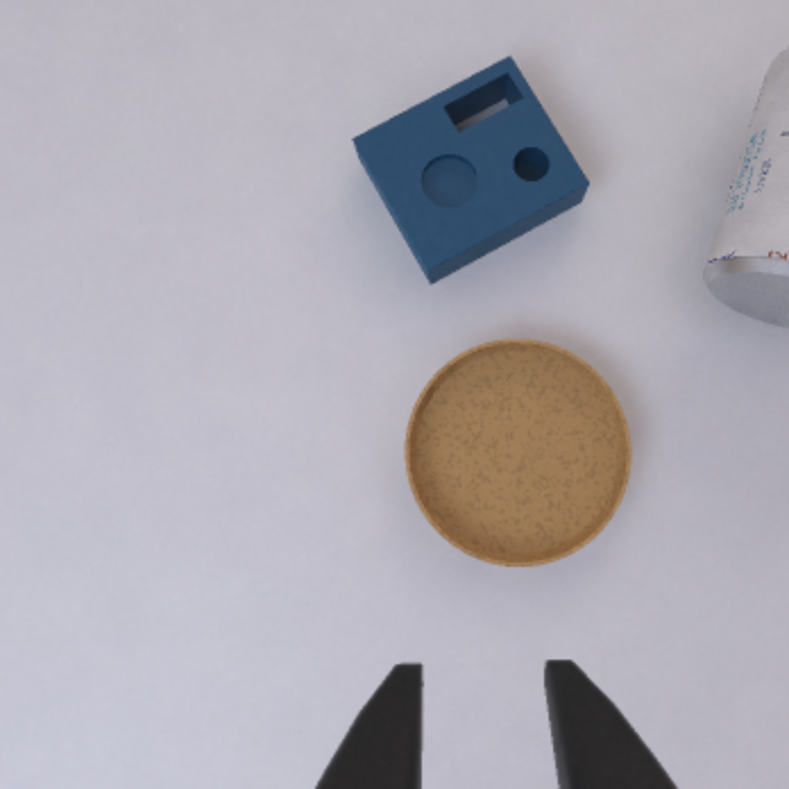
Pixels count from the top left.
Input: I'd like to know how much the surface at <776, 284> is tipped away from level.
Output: 89 deg
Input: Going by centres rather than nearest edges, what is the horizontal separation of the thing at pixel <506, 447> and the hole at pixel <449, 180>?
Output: 0.126m
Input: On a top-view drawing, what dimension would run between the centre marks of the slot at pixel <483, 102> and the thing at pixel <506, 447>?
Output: 0.161m
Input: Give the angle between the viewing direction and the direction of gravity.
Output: 8 deg
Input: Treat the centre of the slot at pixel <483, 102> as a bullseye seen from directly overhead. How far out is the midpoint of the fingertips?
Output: 0.200m
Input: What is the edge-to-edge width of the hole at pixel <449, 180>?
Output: 0.026m
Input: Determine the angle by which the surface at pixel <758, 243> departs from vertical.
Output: 44 deg
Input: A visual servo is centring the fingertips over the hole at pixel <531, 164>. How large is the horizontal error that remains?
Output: 0.172m
